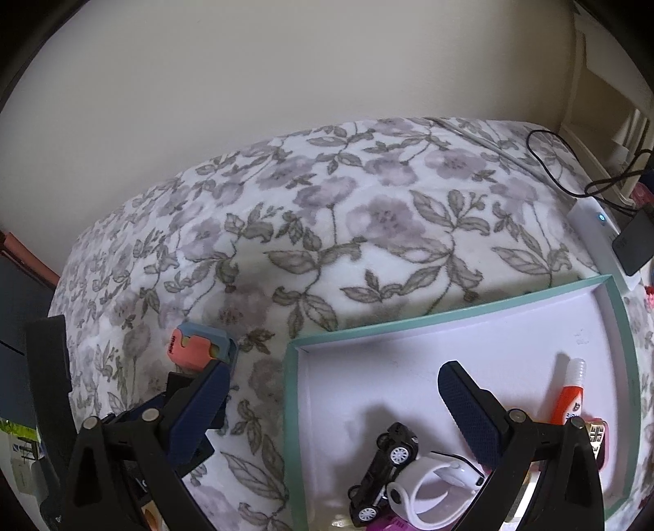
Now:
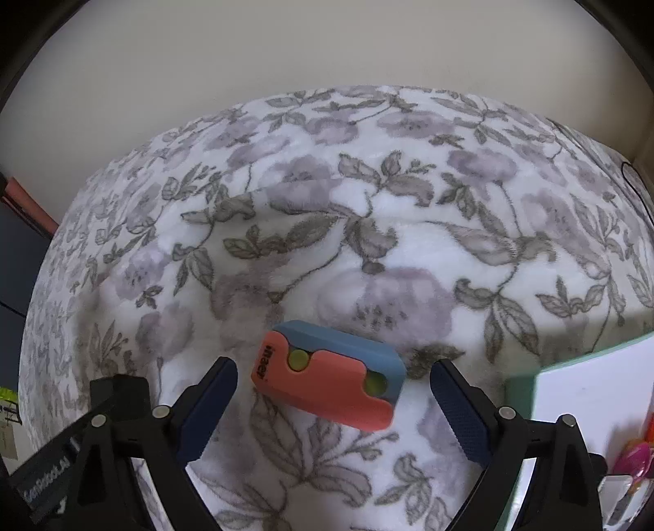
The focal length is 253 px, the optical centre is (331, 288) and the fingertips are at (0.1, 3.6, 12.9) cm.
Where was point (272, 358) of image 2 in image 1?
[174, 342]
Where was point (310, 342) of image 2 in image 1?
[190, 332]
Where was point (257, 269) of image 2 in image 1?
[178, 298]
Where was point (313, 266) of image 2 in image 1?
[203, 292]
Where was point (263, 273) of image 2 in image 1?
[181, 300]
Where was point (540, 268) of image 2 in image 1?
[343, 267]
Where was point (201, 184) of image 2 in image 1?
[154, 244]
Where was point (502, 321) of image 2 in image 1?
[305, 311]
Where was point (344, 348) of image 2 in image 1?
[203, 333]
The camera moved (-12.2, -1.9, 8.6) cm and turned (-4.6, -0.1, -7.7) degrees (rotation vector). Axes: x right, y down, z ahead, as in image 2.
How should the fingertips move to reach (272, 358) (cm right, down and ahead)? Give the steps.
In image 1: (174, 342)
Lens distortion: too large to triangulate
Depth by eye ≈ 11.5 cm
Right of the camera ≈ -2.8 cm
Down from the camera ≈ 3.3 cm
From the fingertips = (right, down, depth) - fingertips = (-2.8, 3.3, 11.5) - (0.1, 3.6, 12.9) = (-2.9, -0.3, -1.4) cm
If I closed now, would that point be between the fingertips? maybe
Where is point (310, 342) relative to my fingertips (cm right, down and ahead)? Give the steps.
In image 1: (190, 332)
Lens distortion: too large to triangulate
Depth by eye ≈ 11.8 cm
Right of the camera = (x - centre x) * depth / focal length = (310 - 331) * 11.8 / 253 = -1.0 cm
Down from the camera = (y - centre y) * depth / focal length = (342 - 288) * 11.8 / 253 = 2.5 cm
From the fingertips = (right, down, depth) - fingertips = (-1.0, 2.5, 11.8) - (0.1, 3.6, 12.9) = (-1.1, -1.1, -1.1) cm
If I closed now, would that point be between the fingertips? maybe
